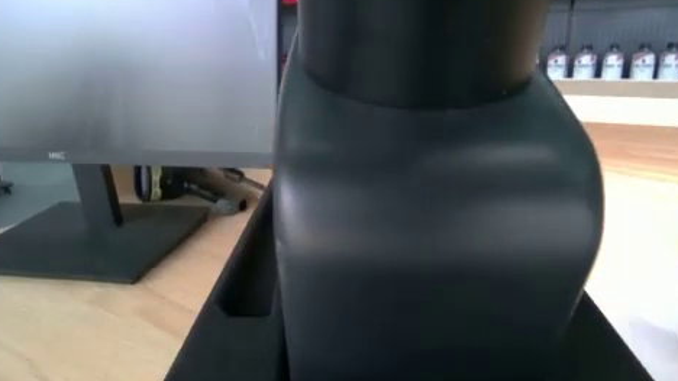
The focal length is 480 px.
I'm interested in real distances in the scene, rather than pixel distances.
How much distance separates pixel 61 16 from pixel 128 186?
0.246 meters

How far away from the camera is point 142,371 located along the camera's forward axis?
364mm

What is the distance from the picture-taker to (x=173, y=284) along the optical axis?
48.5 cm

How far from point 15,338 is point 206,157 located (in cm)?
23.3

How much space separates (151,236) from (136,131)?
12.7 centimetres

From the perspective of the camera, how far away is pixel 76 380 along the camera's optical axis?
35.8 cm

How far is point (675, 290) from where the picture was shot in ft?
0.810

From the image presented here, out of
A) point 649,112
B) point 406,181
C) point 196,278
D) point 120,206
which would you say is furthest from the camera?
point 120,206

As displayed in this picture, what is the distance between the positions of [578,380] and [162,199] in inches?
27.30

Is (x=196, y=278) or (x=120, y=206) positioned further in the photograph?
(x=120, y=206)

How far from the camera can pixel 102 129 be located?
0.532m

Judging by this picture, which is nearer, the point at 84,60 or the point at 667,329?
the point at 667,329

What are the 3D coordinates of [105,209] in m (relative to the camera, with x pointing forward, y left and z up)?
(0.592, 0.288, -0.024)

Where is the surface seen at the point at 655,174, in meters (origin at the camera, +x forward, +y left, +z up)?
(0.437, -0.296, 0.015)

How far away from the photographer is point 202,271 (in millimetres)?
508

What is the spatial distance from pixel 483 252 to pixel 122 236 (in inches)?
23.07

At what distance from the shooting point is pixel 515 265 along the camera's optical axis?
57mm

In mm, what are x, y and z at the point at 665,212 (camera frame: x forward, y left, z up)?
(441, -309, -21)

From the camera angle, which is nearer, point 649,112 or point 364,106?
point 364,106

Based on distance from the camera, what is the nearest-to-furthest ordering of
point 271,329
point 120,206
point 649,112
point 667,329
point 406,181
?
point 406,181
point 271,329
point 667,329
point 649,112
point 120,206

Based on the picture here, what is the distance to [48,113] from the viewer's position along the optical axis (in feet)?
1.796

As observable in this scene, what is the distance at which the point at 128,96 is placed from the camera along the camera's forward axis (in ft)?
1.707

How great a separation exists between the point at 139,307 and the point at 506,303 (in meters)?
0.450
